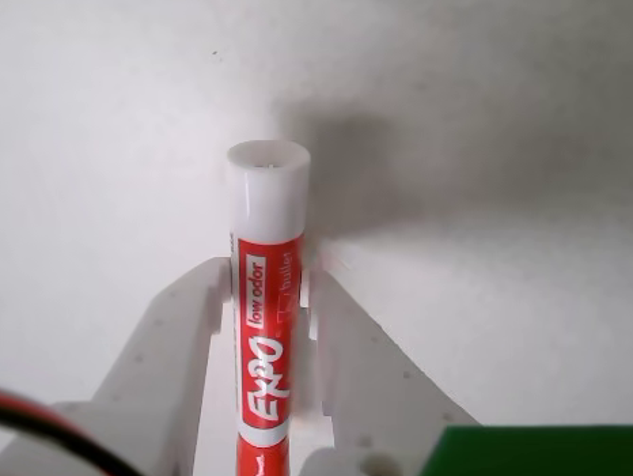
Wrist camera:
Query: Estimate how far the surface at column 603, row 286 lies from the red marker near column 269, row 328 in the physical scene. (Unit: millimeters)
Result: Roughly 106 mm.
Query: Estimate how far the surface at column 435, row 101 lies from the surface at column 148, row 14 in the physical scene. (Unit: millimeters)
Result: Roughly 79 mm.
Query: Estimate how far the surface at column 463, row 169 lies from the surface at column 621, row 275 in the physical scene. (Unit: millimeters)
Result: Roughly 63 mm.
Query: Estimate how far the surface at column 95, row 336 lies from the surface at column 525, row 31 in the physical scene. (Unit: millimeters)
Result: Roughly 174 mm.
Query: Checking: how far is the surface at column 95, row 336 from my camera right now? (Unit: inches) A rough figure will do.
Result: Approximately 7 in.
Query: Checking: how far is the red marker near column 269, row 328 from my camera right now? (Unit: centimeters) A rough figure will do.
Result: That's 14 cm.
